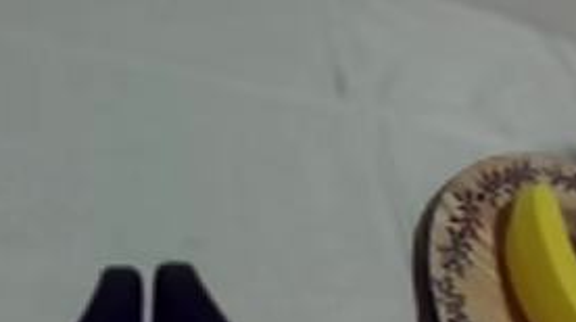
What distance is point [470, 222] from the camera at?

Point [470, 222] lies at roughly 19.0 inches from the camera.

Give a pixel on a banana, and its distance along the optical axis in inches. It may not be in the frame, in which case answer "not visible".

[560, 293], 16.8 inches

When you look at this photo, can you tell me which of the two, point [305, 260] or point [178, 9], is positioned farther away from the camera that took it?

Between point [305, 260] and point [178, 9], the one lying at greater depth is point [178, 9].

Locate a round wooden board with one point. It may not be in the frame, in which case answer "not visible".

[458, 279]

